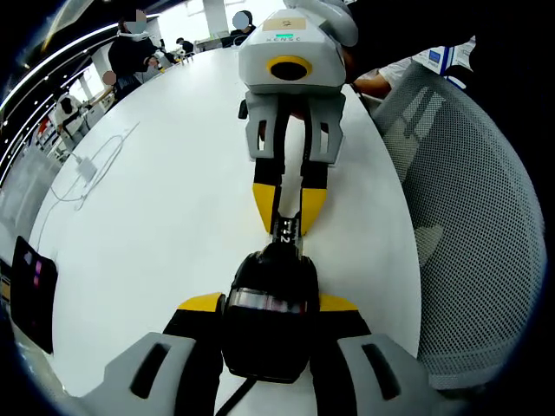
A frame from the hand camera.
Operator: Which of these is closer to the viewer: pixel [212, 81] or pixel [332, 160]? Return JSON.
Robot: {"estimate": "pixel [332, 160]"}
Operator: Pixel [125, 238] is how far from the camera in mm? Return JSON.
Robot: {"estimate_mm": 187}
Operator: How much distance separates the camera from pixel [419, 198] in mm? Return JSON.
Robot: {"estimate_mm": 199}
